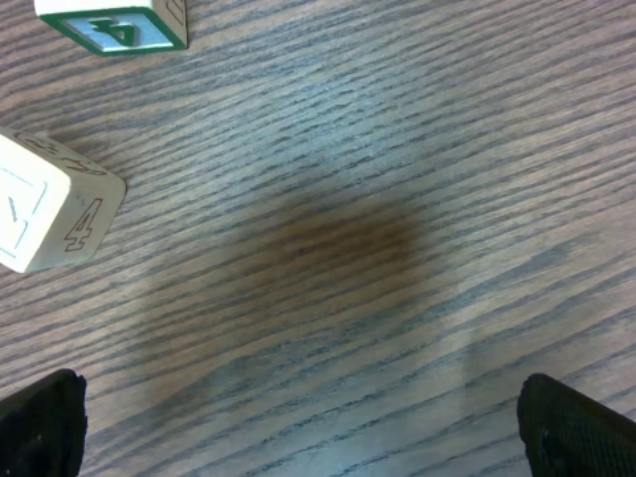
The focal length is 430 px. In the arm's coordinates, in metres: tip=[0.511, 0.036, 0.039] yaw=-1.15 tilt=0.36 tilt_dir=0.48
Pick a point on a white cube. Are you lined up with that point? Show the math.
White cube: pixel (27, 203)
Spot straight below the gripper: (316, 336)
Error right in the picture ≈ -0.073 m
Error up in the picture ≈ 0.042 m
Picture right, in the arm's axes = (cos(yaw), sin(yaw)) = (cos(-1.15), sin(-1.15)) = (0.408, -0.913)
Picture up, in the arm's axes = (-sin(yaw), cos(yaw)) = (0.913, 0.408)
Move = error right × picture right + error up × picture up = -0.073 × (0.408, -0.913) + 0.042 × (0.913, 0.408) = (0.009, 0.084) m
New position = tip + move = (0.511, 0.036) + (0.009, 0.084) = (0.520, 0.120) m
Distance to move = √(0.009² + 0.084²) = 0.084 m
Lined up (within 0.02 m)? 0.084 ≥ 0.02, so no
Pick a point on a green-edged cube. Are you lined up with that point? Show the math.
Green-edged cube: pixel (118, 27)
Spot straight below the gripper: (316, 336)
Error right in the picture ≈ -0.054 m
Error up in the picture ≈ 0.090 m
Picture right, in the arm's axes = (cos(yaw), sin(yaw)) = (cos(-1.15), sin(-1.15)) = (0.408, -0.913)
Picture up, in the arm's axes = (-sin(yaw), cos(yaw)) = (0.913, 0.408)
Move = error right × picture right + error up × picture up = -0.054 × (0.408, -0.913) + 0.090 × (0.913, 0.408) = (0.060, 0.086) m
New position = tip + move = (0.511, 0.036) + (0.060, 0.086) = (0.571, 0.122) m
Distance to move = √(0.060² + 0.086²) = 0.105 m
Lined up (within 0.02 m)? 0.105 ≥ 0.02, so no
